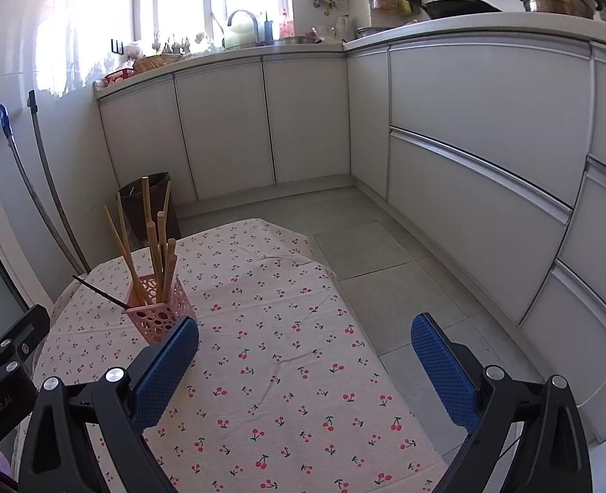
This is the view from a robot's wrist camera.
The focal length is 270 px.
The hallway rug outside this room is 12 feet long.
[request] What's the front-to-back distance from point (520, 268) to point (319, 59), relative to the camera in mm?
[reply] around 551 mm
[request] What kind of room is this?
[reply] It is a kitchen with pale cabinets and a tiled floor.
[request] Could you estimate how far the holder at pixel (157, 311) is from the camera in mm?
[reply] around 288 mm
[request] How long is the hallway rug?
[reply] 12 feet
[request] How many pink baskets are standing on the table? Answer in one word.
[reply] One
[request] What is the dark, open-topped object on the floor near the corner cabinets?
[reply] A waste bin
